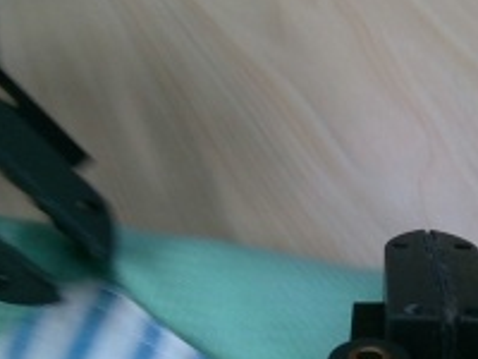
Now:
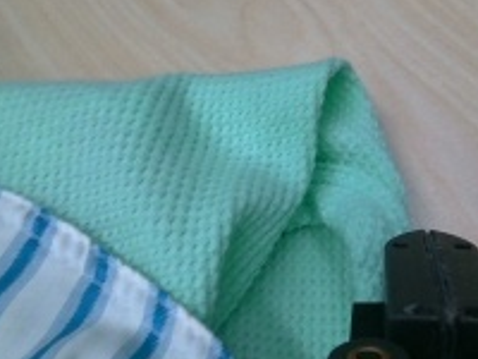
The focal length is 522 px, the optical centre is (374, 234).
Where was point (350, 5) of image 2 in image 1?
out of view
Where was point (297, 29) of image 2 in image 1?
[476, 207]
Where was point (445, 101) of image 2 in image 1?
out of view
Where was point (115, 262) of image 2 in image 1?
out of view
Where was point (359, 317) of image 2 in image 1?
on the gripper
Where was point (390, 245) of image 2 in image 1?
on the gripper
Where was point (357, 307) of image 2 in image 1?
on the gripper
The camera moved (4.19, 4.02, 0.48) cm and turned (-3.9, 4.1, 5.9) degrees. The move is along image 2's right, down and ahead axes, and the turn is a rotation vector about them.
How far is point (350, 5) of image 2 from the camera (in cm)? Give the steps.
Match in image 1: out of view, so can't triangulate
Depth by eye ~ 16.1 cm
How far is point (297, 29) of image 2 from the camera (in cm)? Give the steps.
Match in image 1: (476, 207)
Lens distortion: small
Without the rotation = (476, 207) rotated by (3.9, -4.1, -5.9) degrees = (433, 163)
Parallax in x = 433 - 297 = 136 px
Pixels from centre = 433 - 374 = 59 px
Depth = (focal length * move right - pixels from centre * move ahead) / parallax = (522 * 4.19 - 59 * 0.48) / 136 = (2187.18 - 28.32) / 136 = 2158.86 / 136 = 15.9 cm
